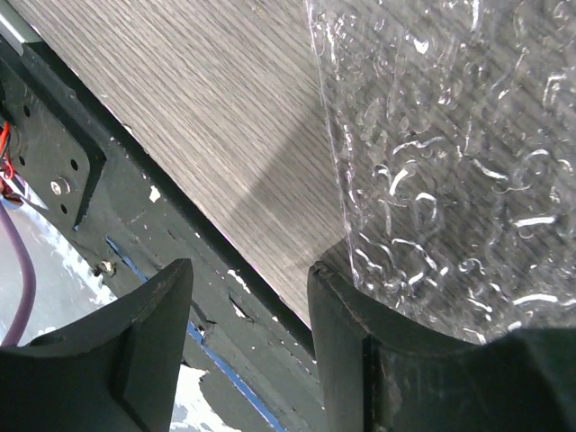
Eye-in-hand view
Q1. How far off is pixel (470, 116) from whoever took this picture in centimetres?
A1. 10.3 cm

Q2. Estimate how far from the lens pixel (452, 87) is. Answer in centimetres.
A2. 10.2 cm

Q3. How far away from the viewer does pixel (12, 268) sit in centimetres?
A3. 33.8 cm

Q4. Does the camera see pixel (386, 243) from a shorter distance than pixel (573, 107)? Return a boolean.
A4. false

